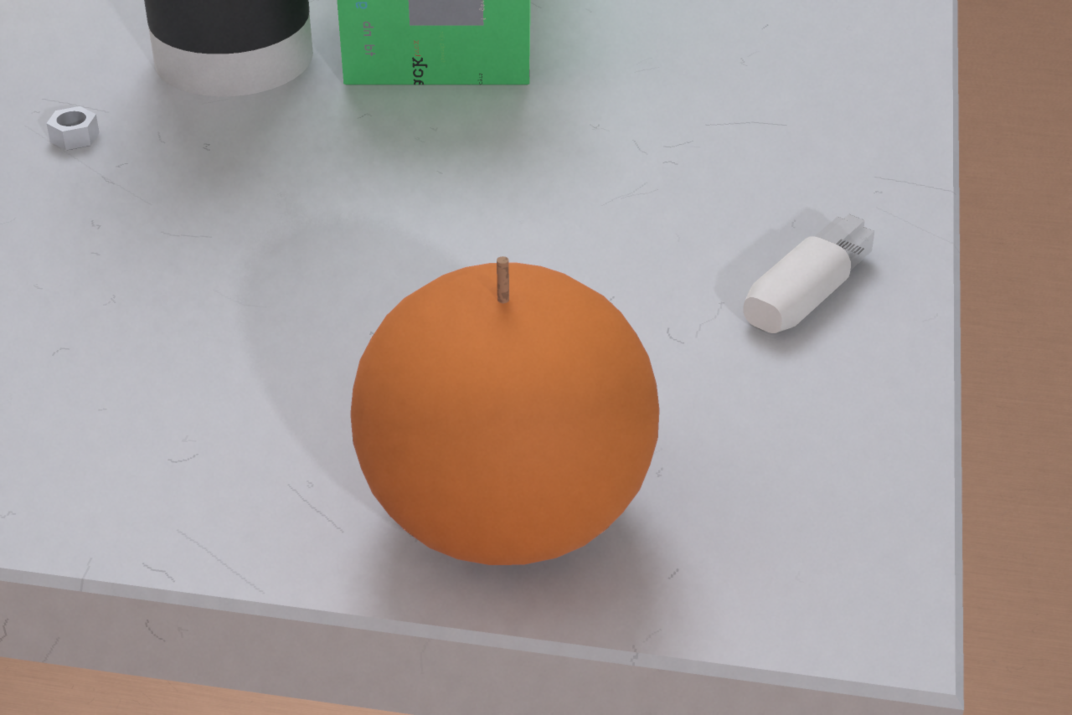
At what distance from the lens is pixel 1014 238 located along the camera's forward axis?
6.097 ft

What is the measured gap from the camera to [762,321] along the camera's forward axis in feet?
1.511

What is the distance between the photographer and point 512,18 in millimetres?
548

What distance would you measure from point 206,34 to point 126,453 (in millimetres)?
169

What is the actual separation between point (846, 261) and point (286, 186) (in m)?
0.163

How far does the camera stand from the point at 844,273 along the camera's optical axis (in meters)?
0.473

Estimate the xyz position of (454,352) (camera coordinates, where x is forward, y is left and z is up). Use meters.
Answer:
(0.363, 0.017, 0.001)

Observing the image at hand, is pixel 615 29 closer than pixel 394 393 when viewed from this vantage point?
No

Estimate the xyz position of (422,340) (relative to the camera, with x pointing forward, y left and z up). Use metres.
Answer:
(0.368, 0.023, 0.004)

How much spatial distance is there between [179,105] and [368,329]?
0.132 m

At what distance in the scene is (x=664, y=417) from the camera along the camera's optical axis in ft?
1.434

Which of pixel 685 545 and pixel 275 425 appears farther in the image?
pixel 275 425

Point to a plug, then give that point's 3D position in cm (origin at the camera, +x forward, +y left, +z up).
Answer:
(807, 275), at (46.3, -7.1, 2.1)

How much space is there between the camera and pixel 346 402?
1.450 ft

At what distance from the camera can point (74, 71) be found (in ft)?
1.873

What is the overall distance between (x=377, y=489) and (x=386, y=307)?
0.340 feet

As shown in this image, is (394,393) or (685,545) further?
(685,545)

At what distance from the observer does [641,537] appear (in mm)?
405
